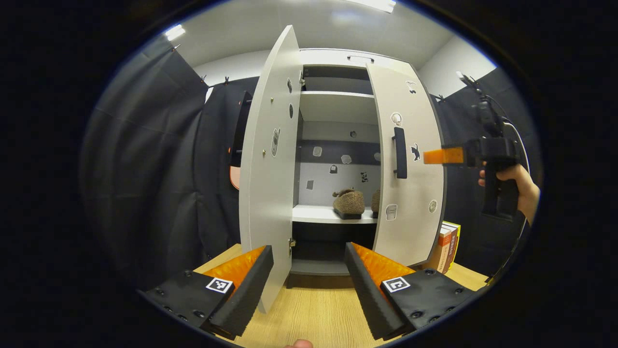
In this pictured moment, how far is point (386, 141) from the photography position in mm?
386

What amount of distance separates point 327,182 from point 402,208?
1.265 feet

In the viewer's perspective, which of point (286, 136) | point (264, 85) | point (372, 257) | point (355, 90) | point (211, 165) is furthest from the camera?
point (211, 165)

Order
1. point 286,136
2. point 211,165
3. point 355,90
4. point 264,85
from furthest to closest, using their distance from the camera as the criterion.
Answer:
point 211,165 > point 355,90 > point 286,136 > point 264,85

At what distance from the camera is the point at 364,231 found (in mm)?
724

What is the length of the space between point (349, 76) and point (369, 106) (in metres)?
0.19

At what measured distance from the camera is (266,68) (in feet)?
0.71

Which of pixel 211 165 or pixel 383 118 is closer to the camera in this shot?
pixel 383 118

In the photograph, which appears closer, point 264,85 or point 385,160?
point 264,85

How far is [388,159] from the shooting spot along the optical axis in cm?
38.3

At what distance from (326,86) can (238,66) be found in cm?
124.5

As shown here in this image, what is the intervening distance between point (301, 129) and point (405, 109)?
0.45 metres

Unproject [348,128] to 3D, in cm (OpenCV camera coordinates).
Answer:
(19.9, -26.1, 70.4)

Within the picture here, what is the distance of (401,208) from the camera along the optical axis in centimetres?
38.0

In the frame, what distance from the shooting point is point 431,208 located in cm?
37.8

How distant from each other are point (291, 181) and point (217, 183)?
881mm

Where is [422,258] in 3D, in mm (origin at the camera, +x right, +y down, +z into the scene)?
(424, 347, 374)

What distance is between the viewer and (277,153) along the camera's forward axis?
1.032 ft

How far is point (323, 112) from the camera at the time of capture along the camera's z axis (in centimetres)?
62.9

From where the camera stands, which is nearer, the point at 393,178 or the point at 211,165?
the point at 393,178

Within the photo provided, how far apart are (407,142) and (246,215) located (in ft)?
1.50

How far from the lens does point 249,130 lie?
203 millimetres

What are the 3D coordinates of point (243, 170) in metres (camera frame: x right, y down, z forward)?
(-0.088, -0.008, 0.200)
